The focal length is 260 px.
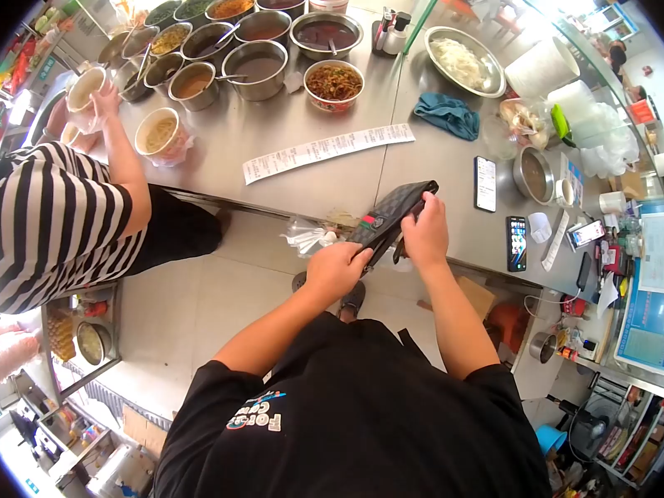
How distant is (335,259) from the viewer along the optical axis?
399 mm

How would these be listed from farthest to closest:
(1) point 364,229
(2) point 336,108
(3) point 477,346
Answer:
(2) point 336,108 → (1) point 364,229 → (3) point 477,346

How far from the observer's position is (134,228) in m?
0.34

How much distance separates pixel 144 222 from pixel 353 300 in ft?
3.37

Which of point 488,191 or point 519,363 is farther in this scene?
point 519,363

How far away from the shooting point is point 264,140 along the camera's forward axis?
26.62 inches

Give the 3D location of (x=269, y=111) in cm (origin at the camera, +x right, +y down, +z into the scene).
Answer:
(-17.2, -37.7, 61.8)

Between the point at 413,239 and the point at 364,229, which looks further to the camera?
the point at 364,229

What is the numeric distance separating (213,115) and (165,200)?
500 mm

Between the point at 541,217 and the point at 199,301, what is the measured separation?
62.97 inches

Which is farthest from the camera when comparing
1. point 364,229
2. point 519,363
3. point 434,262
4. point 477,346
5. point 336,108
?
point 519,363

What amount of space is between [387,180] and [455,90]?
18.80 inches

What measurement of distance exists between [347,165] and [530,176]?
57.8cm

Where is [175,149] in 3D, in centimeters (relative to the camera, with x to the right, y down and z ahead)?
(-36.7, -23.5, 48.7)

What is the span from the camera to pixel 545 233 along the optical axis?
597 mm

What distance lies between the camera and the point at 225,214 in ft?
4.13

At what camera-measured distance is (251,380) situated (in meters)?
0.29

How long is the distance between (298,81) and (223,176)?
1.166ft

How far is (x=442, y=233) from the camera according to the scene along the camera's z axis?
41.5 cm

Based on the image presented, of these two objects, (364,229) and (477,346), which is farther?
(364,229)

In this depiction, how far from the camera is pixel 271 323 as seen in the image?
35.9 centimetres

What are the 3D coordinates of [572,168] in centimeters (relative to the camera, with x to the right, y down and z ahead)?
(99.3, -34.4, 66.4)

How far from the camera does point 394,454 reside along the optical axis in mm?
157
